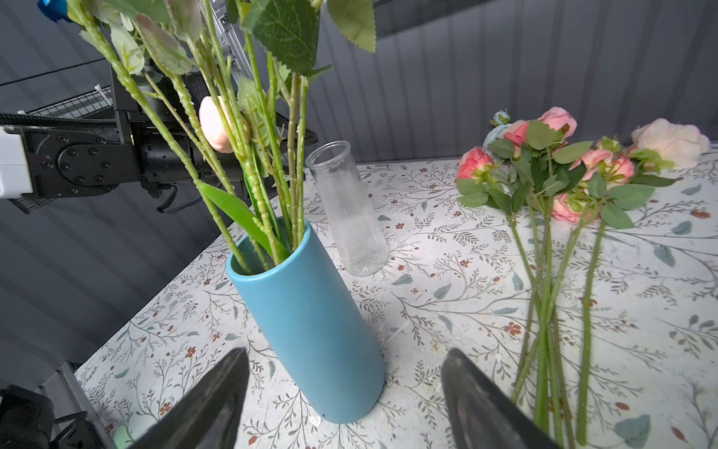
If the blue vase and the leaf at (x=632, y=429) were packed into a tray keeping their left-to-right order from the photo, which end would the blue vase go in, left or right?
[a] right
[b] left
[b]
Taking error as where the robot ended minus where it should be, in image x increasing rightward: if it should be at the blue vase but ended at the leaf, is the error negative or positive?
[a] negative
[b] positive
[b]
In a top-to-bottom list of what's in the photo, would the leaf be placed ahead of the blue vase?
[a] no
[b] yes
[a]
